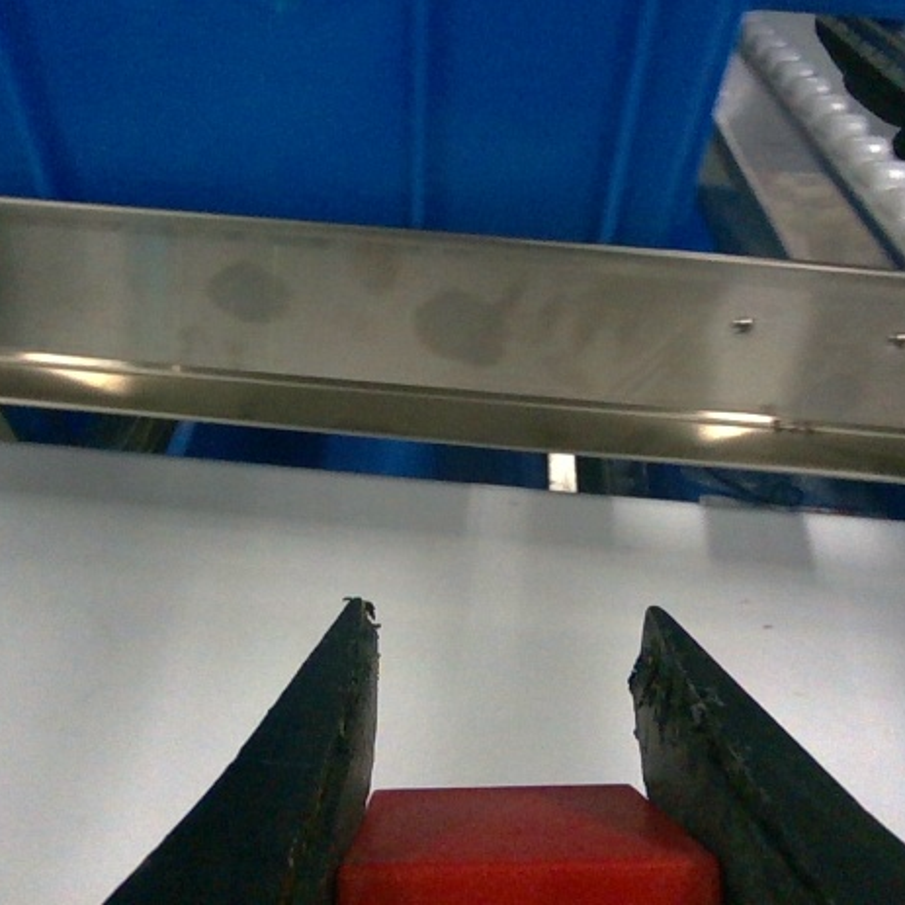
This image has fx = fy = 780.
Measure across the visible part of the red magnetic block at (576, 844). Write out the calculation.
Physical span ≈ 3.5 cm
Opposite edges: (354, 844), (698, 844)
Span in pixels = 698 - 354 = 344 px
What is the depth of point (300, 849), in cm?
6.2
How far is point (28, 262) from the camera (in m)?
0.29
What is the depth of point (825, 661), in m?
0.37
